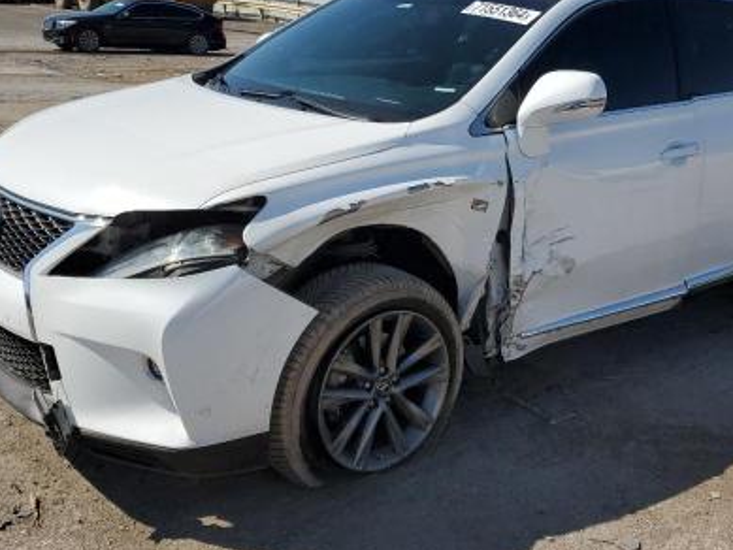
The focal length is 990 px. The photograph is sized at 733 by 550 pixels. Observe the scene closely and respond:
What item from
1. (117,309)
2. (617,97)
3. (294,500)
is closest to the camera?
(117,309)

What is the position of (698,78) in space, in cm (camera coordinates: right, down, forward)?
(153, -91, 447)

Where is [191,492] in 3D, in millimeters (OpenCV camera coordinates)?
(-608, 755, 3521)

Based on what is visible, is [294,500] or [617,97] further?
[617,97]

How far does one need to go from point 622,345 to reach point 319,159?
240cm

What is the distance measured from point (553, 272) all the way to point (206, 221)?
151cm

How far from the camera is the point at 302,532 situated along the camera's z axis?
3287 mm

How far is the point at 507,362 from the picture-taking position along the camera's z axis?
433 cm

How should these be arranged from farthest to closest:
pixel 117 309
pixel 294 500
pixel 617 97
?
pixel 617 97, pixel 294 500, pixel 117 309

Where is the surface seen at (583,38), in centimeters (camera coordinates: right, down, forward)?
(90, -98, 405)

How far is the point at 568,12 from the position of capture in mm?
4001

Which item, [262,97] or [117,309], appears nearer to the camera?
[117,309]

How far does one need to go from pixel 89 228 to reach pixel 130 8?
24.3 meters

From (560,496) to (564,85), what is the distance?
4.85ft

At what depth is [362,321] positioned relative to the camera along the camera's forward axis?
3299 mm

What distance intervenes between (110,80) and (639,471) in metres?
15.8

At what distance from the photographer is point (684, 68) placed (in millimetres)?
4424

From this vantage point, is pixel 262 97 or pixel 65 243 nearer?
pixel 65 243

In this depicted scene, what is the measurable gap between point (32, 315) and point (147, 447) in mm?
543

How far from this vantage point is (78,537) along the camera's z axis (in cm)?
323

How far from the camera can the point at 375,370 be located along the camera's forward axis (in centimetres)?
347

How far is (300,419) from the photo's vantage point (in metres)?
3.27

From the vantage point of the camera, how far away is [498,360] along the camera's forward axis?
3911 mm
